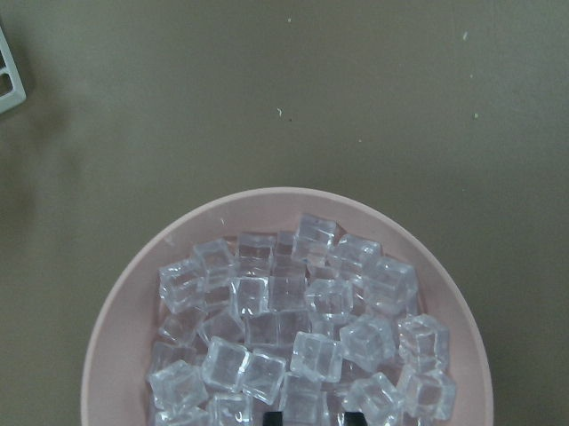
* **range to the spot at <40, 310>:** 0.317m
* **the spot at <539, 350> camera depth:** 0.282m
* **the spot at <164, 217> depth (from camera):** 0.328m
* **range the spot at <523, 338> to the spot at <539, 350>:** 0.012m
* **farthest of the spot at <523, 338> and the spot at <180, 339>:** the spot at <523, 338>
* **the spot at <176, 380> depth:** 0.237m
